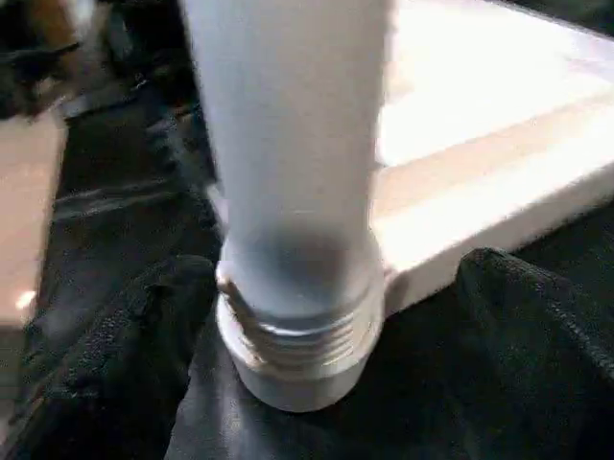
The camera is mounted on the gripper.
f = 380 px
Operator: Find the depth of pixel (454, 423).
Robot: Approximately 139 mm.
